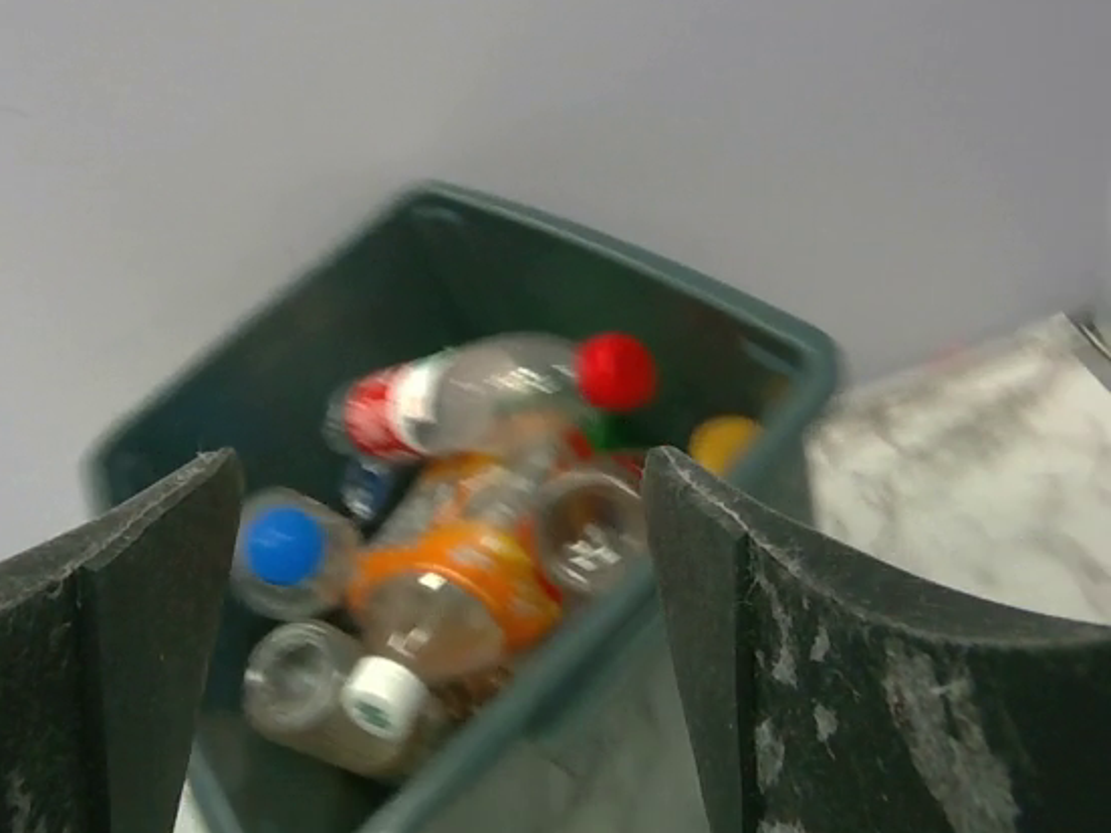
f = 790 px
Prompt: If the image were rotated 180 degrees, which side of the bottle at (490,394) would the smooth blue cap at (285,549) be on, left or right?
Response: right

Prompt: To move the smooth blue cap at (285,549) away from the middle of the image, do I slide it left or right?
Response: left

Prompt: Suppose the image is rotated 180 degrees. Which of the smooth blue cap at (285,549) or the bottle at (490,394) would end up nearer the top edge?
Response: the smooth blue cap

